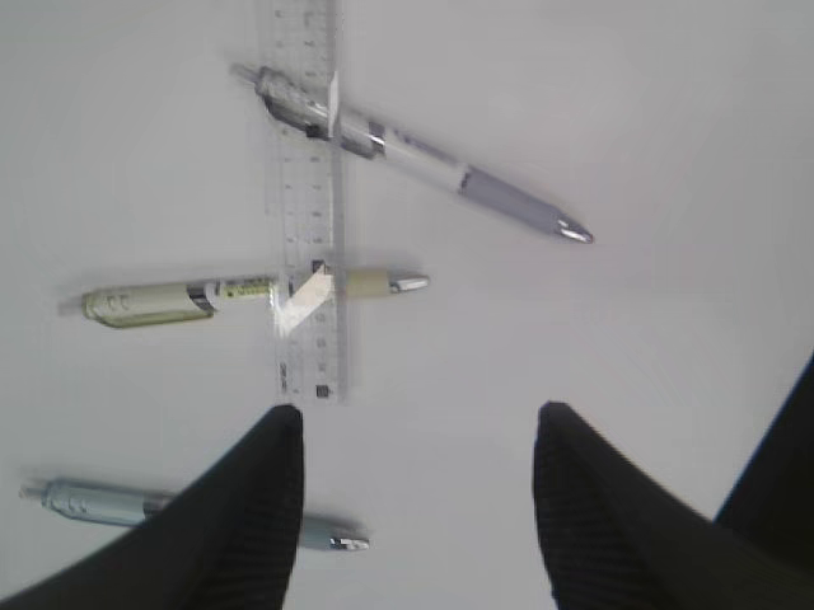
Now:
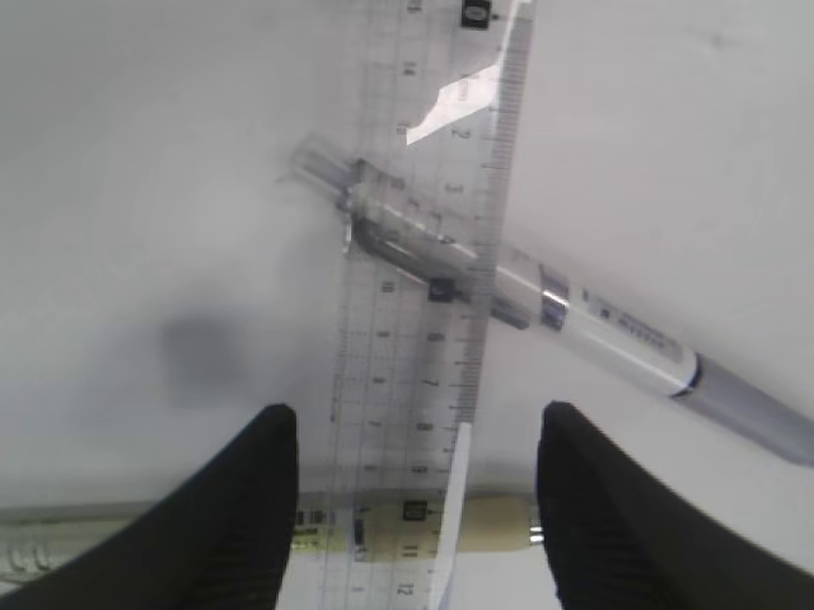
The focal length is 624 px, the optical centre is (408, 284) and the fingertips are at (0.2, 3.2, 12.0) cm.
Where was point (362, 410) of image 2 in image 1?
[281, 206]
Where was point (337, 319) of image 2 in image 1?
[263, 155]
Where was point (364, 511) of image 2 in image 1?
[291, 268]
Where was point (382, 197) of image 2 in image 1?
[275, 83]
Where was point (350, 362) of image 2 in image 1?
[271, 178]
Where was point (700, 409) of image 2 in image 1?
[476, 199]
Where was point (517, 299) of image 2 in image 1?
[358, 138]
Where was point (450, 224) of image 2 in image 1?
[311, 94]
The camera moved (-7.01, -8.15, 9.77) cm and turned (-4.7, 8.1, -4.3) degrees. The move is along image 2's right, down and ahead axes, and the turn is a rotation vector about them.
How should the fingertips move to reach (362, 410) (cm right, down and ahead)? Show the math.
Same point in image 1: (281, 206)
Lens distortion: small
With the camera's turn undone = (281, 206) rotated by (4.7, -8.1, 4.3) degrees = (192, 136)
Shift in y = 136 - 410 = -274 px
Pixels from centre = 136 - 284 = -148 px
Depth = (focal length × move down - pixels from centre × move ahead) / shift = (624 × (-8.15) - (-148) × 9.77) / (-274) = (-5085.6 - (-1445.96)) / (-274) = -3639.64 / (-274) = 13.3 cm
Right of the camera = (x - centre x) × depth / focal length = (362 - 408) × 13.3 / 624 = -1.0 cm
Down from the camera = (y - centre y) × depth / focal length = (410 - 284) × 13.3 / 624 = 2.7 cm
From the fingertips = (right, down, depth) - fingertips = (-1.0, 2.7, 13.3) - (0.2, 3.2, 12.0) = (-1.2, -0.5, 1.3) cm
If I closed now, would that point be between the fingertips? maybe
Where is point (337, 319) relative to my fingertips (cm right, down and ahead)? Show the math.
Same point in image 1: (263, 155)
Lens distortion: small
With the camera's turn undone = (263, 155) rotated by (4.7, -8.1, 4.3) degrees = (175, 79)
Shift in y = 79 - 319 = -240 px
Pixels from centre = 79 - 284 = -205 px
Depth = (focal length × move down - pixels from centre × move ahead) / shift = (624 × (-8.15) - (-205) × 9.77) / (-240) = (-5085.6 - (-2002.85)) / (-240) = -3082.75 / (-240) = 12.8 cm
Right of the camera = (x - centre x) × depth / focal length = (337 - 408) × 12.8 / 624 = -1.5 cm
Down from the camera = (y - centre y) × depth / focal length = (319 - 284) × 12.8 / 624 = 0.7 cm
From the fingertips = (right, down, depth) - fingertips = (-1.5, 0.7, 12.8) - (0.2, 3.2, 12.0) = (-1.7, -2.5, 0.8) cm
If I closed now, would that point be between the fingertips? no
